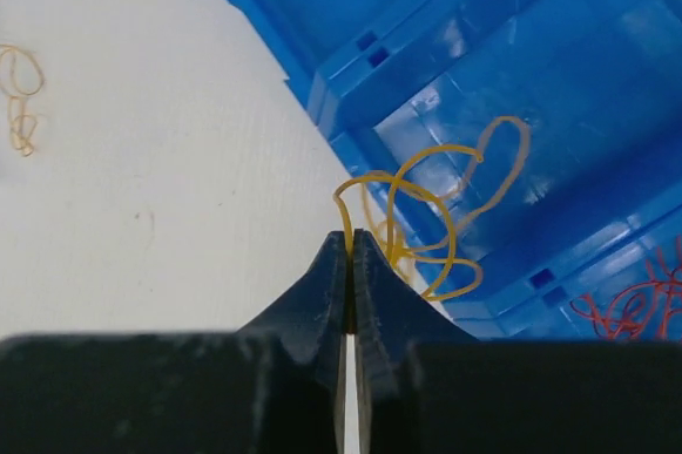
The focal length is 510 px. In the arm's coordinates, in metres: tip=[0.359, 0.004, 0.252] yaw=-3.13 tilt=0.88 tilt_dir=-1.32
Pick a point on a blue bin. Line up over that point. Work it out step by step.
Blue bin: at (626, 17)
Spot straight below the gripper: (442, 187)
Gap right in the picture: about 0.121 m
Gap up in the picture: about 0.113 m
Picture right, in the arm's axes = (cos(yaw), sin(yaw)) = (cos(-3.13), sin(-3.13)) = (-1.000, -0.012)
Picture up, in the arm's axes = (-sin(yaw), cos(yaw)) = (0.012, -1.000)
Move = gap right * picture right + gap up * picture up = 0.121 * (-1.000, -0.012) + 0.113 * (0.012, -1.000) = (-0.120, -0.114) m
Target = tip + move = (0.359, 0.004) + (-0.120, -0.114) = (0.239, -0.110) m
Length of the move = sqrt((-0.120)^2 + (-0.114)^2) = 0.166 m
Already lined up (within 0.02 m)? 0.166 >= 0.02, so no
